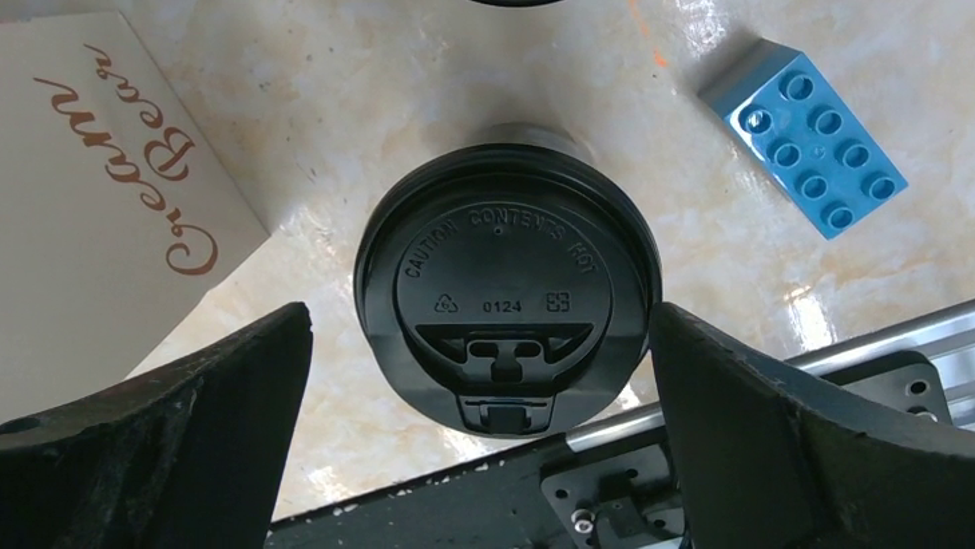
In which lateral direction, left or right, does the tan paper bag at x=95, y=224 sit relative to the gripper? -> Left.
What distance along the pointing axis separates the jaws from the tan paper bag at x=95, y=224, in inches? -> ~1.7 in.
